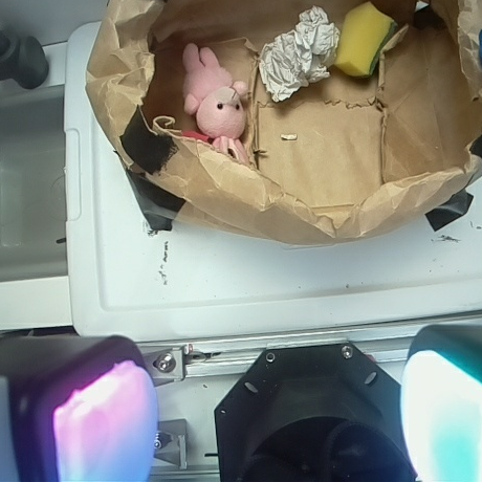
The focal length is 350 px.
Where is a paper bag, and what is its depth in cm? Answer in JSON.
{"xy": [211, 179], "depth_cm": 17.3}
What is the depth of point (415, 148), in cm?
28.6
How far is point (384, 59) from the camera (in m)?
0.277
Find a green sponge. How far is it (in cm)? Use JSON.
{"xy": [364, 38], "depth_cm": 26.8}
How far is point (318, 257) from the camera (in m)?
0.285
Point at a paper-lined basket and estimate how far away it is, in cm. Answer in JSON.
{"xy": [263, 203], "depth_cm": 16.8}
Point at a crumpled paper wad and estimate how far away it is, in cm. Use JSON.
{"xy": [296, 56], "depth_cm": 25.3}
